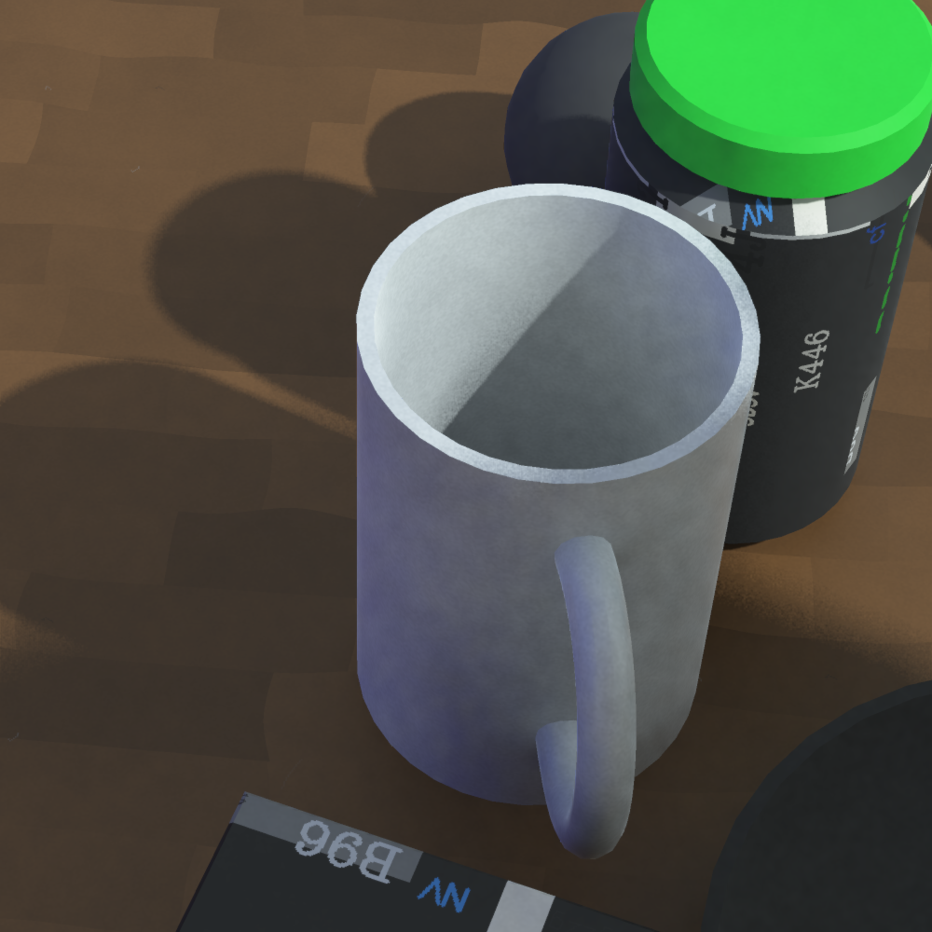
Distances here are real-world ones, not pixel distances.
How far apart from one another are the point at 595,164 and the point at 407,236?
107 millimetres

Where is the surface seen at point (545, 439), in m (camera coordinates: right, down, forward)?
(0.016, -0.005, 0.498)

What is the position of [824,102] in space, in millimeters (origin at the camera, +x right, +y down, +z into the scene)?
(63, -64, 437)

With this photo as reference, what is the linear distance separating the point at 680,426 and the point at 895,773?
0.077 meters

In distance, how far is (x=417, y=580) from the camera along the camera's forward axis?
43.8cm

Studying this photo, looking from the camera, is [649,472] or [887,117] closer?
[649,472]

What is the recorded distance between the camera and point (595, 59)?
0.536m

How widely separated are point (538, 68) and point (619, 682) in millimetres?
190

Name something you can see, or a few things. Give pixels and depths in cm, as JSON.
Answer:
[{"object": "mug", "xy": [503, 547], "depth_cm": 41.8}]

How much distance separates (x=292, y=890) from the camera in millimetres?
395

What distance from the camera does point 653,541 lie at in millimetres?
422

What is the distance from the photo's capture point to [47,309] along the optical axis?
55.8cm

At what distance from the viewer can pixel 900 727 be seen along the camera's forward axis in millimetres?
468

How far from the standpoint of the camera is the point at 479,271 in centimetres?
45.6

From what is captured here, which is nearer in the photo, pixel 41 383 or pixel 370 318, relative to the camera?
pixel 370 318

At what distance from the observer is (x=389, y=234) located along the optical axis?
57.7 centimetres

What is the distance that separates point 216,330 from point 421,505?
14.8 cm

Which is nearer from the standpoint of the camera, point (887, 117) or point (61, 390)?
point (887, 117)
